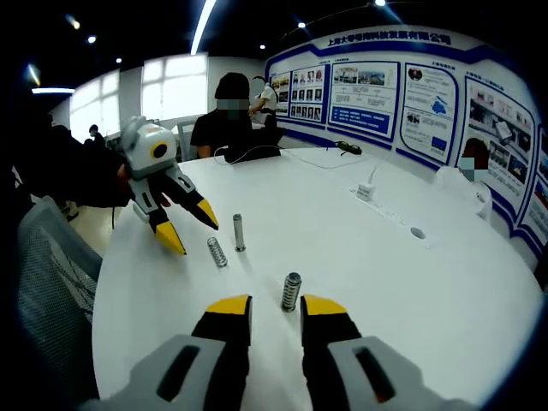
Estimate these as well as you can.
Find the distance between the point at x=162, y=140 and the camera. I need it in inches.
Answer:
Looks like 7 inches.
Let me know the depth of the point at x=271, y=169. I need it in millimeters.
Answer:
That's 562 millimeters.
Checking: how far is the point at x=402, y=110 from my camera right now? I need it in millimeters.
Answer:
It's 1440 millimeters away.
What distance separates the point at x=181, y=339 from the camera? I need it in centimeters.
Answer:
Approximately 5 centimeters.
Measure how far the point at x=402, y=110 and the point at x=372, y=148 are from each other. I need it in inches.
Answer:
My estimate is 28 inches.
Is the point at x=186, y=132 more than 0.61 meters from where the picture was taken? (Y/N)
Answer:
Y
